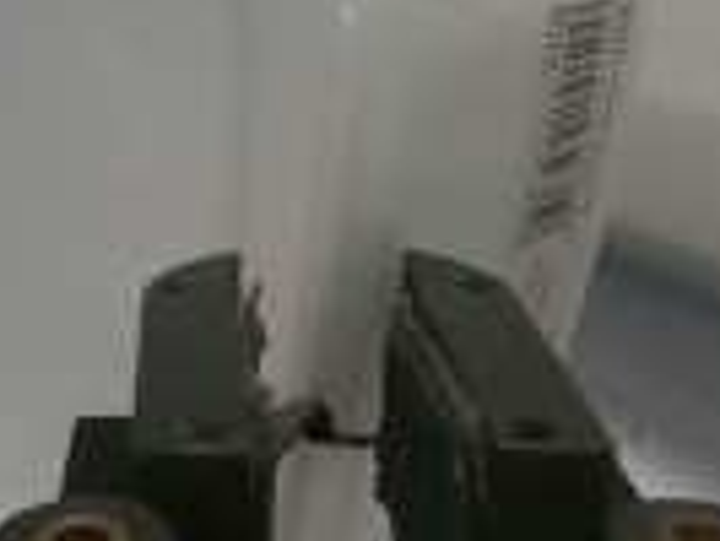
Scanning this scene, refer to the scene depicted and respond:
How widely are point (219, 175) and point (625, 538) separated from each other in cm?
5.9

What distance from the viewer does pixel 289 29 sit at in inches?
3.87

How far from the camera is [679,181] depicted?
0.940 ft

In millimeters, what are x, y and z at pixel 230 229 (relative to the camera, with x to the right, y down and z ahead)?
(-13, -4, 117)

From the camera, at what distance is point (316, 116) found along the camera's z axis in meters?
0.098

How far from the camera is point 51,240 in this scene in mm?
150

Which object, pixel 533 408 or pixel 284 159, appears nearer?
pixel 533 408

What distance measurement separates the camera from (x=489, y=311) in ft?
0.310

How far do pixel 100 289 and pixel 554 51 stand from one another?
0.061m

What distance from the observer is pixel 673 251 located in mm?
276

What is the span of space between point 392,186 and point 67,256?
61mm

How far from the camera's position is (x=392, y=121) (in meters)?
0.100

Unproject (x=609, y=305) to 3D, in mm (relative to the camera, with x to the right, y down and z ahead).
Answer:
(57, 8, 285)

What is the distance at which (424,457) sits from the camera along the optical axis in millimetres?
85

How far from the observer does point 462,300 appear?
0.096 m

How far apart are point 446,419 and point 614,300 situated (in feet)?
0.693

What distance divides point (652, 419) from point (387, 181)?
0.178 meters

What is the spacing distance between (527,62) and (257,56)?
0.037 meters

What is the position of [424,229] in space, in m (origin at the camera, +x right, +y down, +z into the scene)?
(0.006, -0.004, 0.121)

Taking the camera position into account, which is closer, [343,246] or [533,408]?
[533,408]
